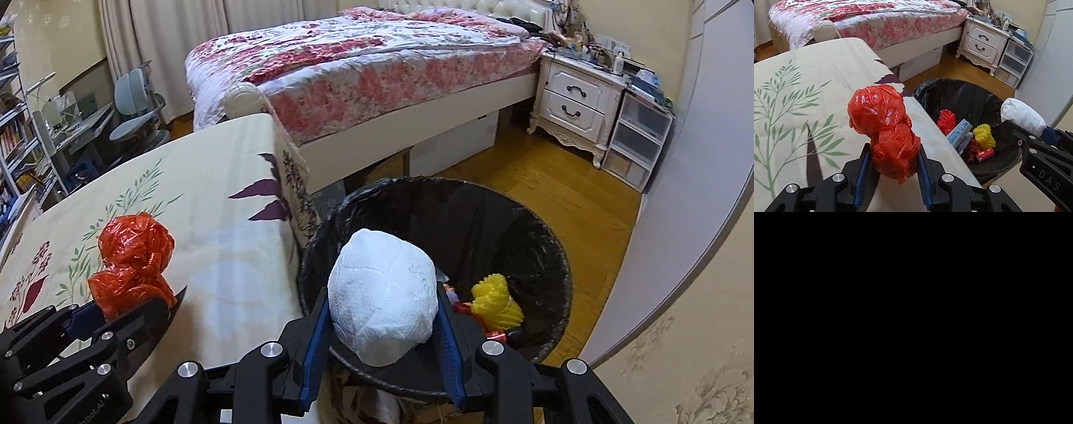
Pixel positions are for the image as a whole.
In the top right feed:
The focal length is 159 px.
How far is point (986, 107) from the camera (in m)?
0.39
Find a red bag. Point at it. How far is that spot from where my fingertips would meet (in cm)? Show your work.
Where the fingertips would meet: pixel (893, 150), depth ≈ 13.1 cm
Red bag: pixel (883, 128), depth ≈ 9.9 cm
Forward = object depth - fingertip depth = 9.9 - 13.1 = -3.2 cm
Right of the fingertips ≈ -0.6 cm
Down from the fingertips ≈ -2.3 cm
Distance = √(forward² + right² + down²) = √((-3.2)² + (-0.6)² + (-2.3)²) = 4.0 cm
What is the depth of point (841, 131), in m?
0.17
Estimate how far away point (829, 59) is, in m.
0.29
